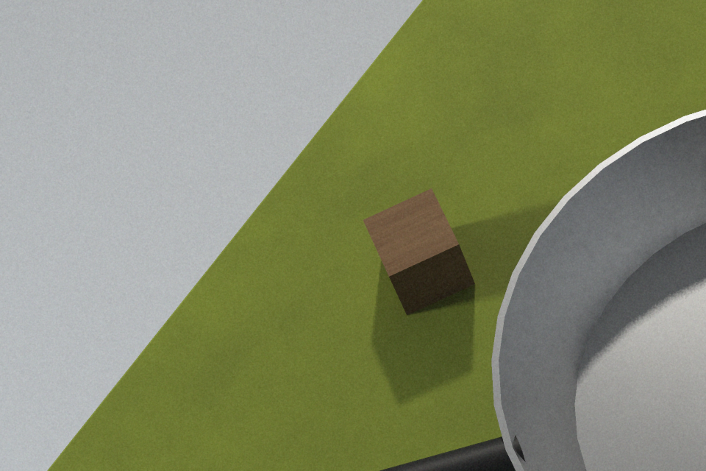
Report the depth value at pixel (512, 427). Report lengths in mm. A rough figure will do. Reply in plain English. 938 mm, roughly.
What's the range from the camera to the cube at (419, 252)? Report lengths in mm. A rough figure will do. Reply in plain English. Somewhere near 1005 mm.
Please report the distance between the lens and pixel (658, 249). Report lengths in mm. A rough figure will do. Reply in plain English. Around 1009 mm.
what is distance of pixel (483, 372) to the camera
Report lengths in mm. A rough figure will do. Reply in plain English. Around 1004 mm.
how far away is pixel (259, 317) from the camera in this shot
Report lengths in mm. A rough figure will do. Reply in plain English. 1048 mm.
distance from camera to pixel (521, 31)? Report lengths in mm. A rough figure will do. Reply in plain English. Depth: 1098 mm.
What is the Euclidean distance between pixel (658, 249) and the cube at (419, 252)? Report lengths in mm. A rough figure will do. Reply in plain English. Approximately 103 mm.
